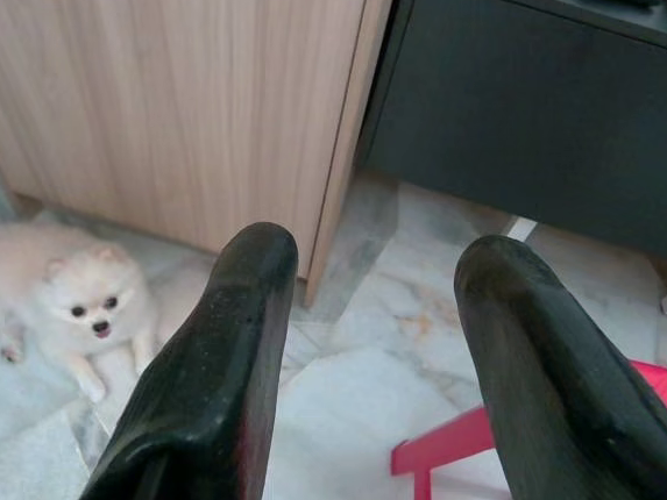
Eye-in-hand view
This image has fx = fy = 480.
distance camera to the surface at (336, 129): 0.567 m
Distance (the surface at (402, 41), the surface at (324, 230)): 0.285 m
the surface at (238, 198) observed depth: 0.705 m
